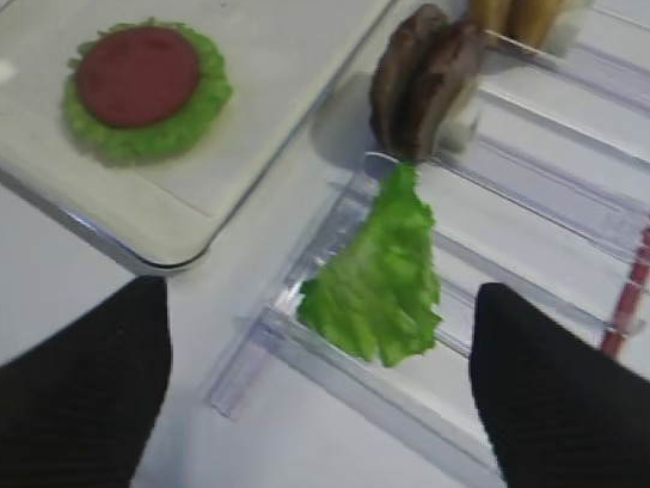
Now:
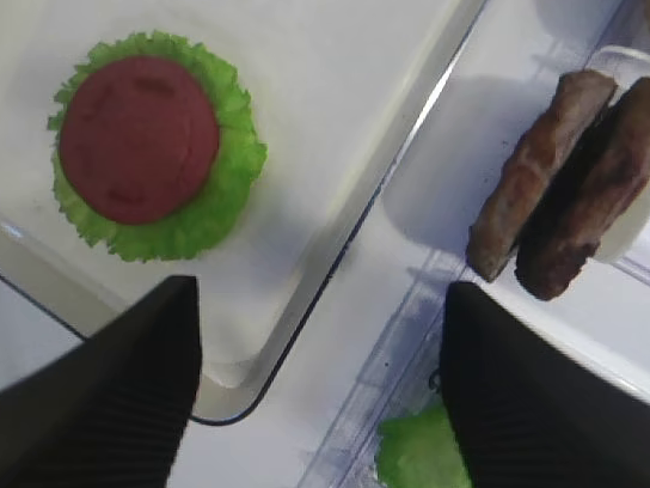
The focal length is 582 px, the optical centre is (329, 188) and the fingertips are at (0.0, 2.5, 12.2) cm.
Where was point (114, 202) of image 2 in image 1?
[111, 111]
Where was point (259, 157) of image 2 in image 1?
[227, 92]
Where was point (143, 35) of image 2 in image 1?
[154, 19]
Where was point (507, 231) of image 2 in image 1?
[393, 62]
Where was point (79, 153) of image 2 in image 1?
[91, 79]
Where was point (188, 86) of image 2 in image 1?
[182, 45]
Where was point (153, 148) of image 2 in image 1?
[149, 79]
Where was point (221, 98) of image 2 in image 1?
[204, 58]
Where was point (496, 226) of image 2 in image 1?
[387, 61]
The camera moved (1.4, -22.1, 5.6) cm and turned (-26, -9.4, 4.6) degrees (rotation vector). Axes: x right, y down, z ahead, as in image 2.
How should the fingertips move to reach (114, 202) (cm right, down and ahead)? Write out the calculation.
Same point in image 1: (111, 111)
Lens distortion: small
Without the rotation = (111, 111) rotated by (26, 9.4, -4.6) degrees = (170, -167)
Shift in y = -167 - 202 = -369 px
Pixels from centre = -167 - 188 = -355 px
Depth = (focal length * move down - pixels from centre * move ahead) / shift = (582 * (-22.1) - (-355) * 5.6) / (-369) = (-12862.2 - (-1988)) / (-369) = -10874.2 / (-369) = 29.5 cm
Right of the camera = (x - centre x) * depth / focal length = (114 - 329) * 29.5 / 582 = -10.9 cm
Down from the camera = (y - centre y) * depth / focal length = (202 - 188) * 29.5 / 582 = 0.7 cm
Offset = (right, down, depth) - fingertips = (-10.9, 0.7, 29.5) - (0.0, 2.5, 12.2) = (-10.9, -1.8, 17.3) cm
Is that point where the fingertips would close? no
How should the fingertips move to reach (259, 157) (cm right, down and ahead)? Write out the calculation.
Same point in image 1: (227, 92)
Lens distortion: small
Without the rotation = (227, 92) rotated by (26, 9.4, -4.6) degrees = (294, -213)
Shift in y = -213 - 157 = -370 px
Pixels from centre = -213 - 188 = -401 px
Depth = (focal length * move down - pixels from centre * move ahead) / shift = (582 * (-22.1) - (-401) * 5.6) / (-370) = (-12862.2 - (-2245.6)) / (-370) = -10616.6 / (-370) = 28.7 cm
Right of the camera = (x - centre x) * depth / focal length = (259 - 329) * 28.7 / 582 = -3.5 cm
Down from the camera = (y - centre y) * depth / focal length = (157 - 188) * 28.7 / 582 = -1.5 cm
Offset = (right, down, depth) - fingertips = (-3.5, -1.5, 28.7) - (0.0, 2.5, 12.2) = (-3.5, -4.0, 16.5) cm
Is that point where the fingertips would close? no
